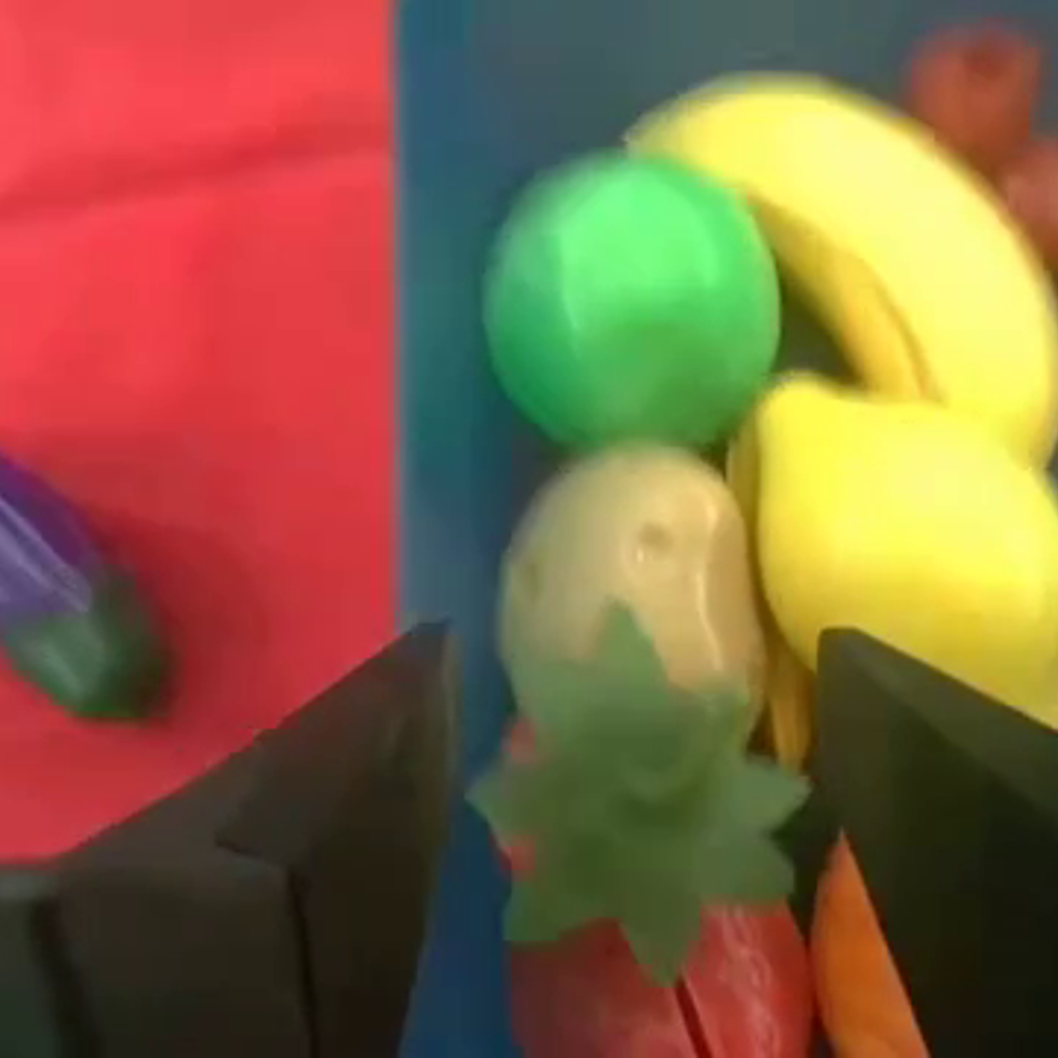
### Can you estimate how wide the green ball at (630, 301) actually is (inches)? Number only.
1.9

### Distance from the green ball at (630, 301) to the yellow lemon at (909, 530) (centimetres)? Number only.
5.3

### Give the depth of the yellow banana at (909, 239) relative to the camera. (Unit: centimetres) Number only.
15.2

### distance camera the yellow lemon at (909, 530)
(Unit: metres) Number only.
0.132

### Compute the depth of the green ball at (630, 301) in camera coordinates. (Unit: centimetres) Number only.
14.4

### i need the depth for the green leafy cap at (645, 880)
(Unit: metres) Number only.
0.111

